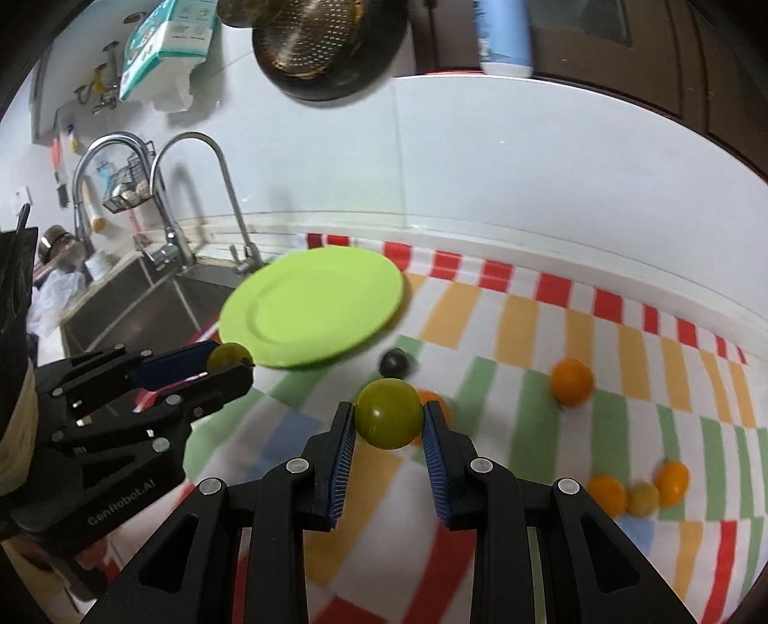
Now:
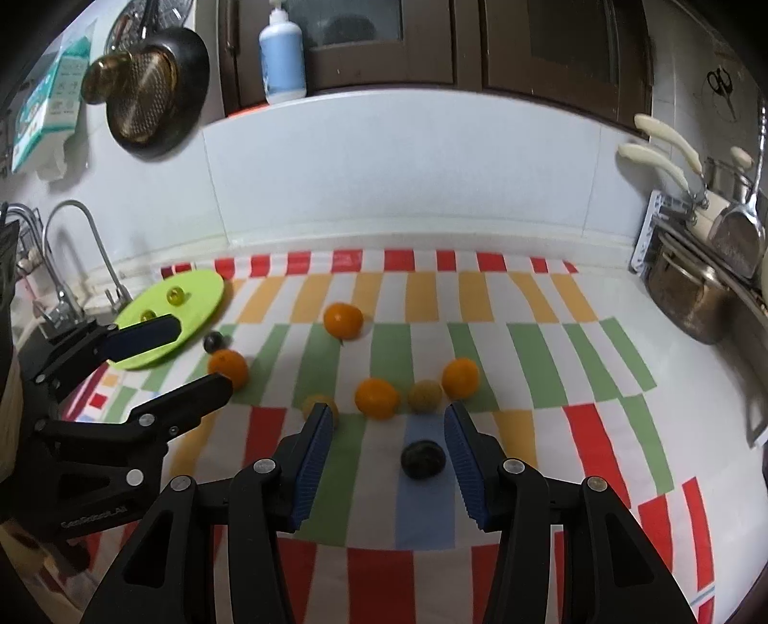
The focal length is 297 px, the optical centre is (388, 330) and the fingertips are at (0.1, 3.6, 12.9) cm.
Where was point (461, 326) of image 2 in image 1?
[667, 412]
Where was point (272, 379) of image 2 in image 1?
[479, 436]
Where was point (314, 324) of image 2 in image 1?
[528, 371]
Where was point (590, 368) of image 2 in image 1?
[743, 481]
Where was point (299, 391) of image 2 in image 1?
[514, 460]
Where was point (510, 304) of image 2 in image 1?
[701, 392]
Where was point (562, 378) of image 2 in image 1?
[726, 489]
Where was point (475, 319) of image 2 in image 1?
[678, 406]
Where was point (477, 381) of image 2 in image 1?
[686, 490]
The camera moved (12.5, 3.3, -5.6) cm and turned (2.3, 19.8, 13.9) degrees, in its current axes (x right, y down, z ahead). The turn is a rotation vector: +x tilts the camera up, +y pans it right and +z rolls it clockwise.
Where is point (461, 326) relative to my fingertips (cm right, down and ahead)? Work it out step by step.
Match in image 1: (667, 412)
Lens distortion: too large to triangulate
Depth ≈ 31.5 cm
Right of the camera ≈ 7.9 cm
Down from the camera ≈ -0.4 cm
Offset = (right, down, depth) - fingertips = (7.9, -0.4, 31.5) - (0.1, 3.6, 12.9) = (7.8, -4.0, 18.6) cm
Between the fingers? no
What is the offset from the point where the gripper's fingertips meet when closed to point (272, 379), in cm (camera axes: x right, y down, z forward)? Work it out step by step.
Match in image 1: (479, 436)
Lens distortion: too large to triangulate
Depth ≈ 26.7 cm
Right of the camera ≈ -11.2 cm
Down from the camera ≈ 4.7 cm
Offset = (right, down, depth) - fingertips = (-11.2, 4.7, 26.7) - (0.1, 3.6, 12.9) = (-11.3, 1.1, 13.8) cm
Between the fingers? no
